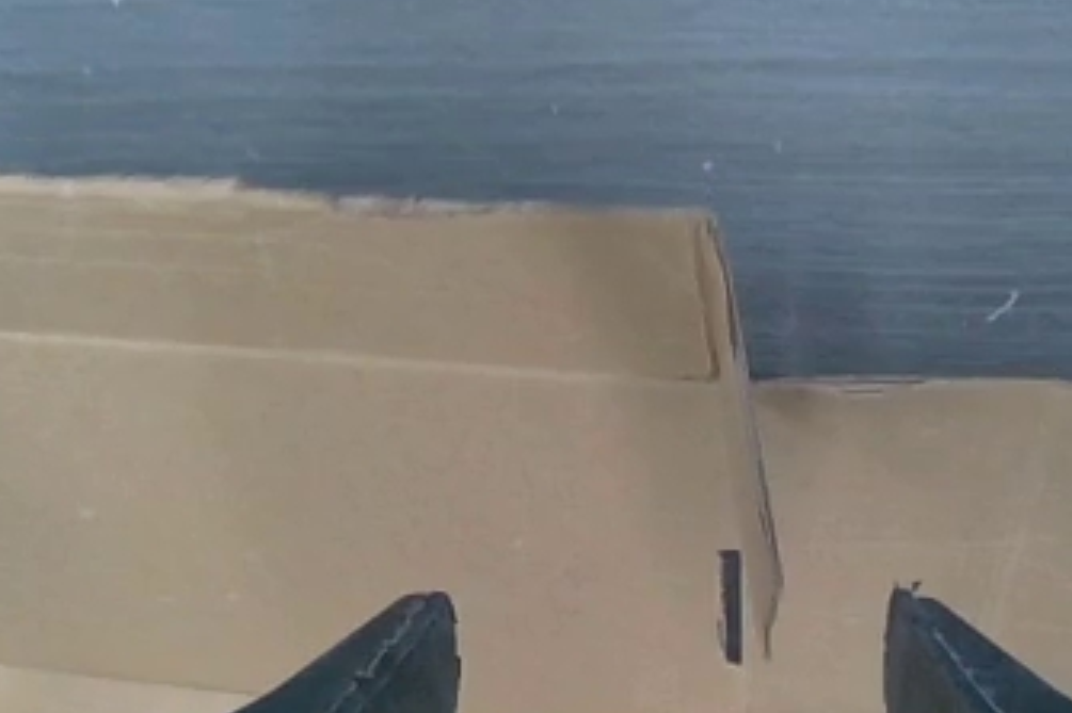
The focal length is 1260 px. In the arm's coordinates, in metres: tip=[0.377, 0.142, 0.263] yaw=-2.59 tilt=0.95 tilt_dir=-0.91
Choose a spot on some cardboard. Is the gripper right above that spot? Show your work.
Cardboard: pixel (136, 433)
Spot straight below the gripper: (763, 577)
Offset right in the image: about -0.134 m
Offset up in the image: about 0.033 m
Image right, in the arm's axes = (cos(yaw), sin(yaw)) = (cos(-2.59), sin(-2.59)) = (-0.852, -0.524)
Image up, in the arm's axes = (-sin(yaw), cos(yaw)) = (0.524, -0.852)
Move = offset right * image right + offset up * image up = -0.134 * (-0.852, -0.524) + 0.033 * (0.524, -0.852) = (0.131, 0.042) m
Goal = tip + move = (0.377, 0.142) + (0.131, 0.042) = (0.508, 0.184) m
Distance to move = sqrt(0.131^2 + 0.042^2) = 0.138 m
Lined up (within 0.02 m)? 0.138 >= 0.02, so no
